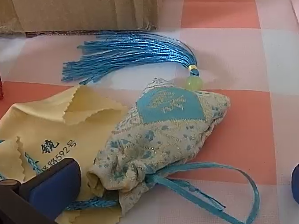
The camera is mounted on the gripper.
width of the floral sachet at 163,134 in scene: 0.034 m
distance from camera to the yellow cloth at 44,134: 0.160 m
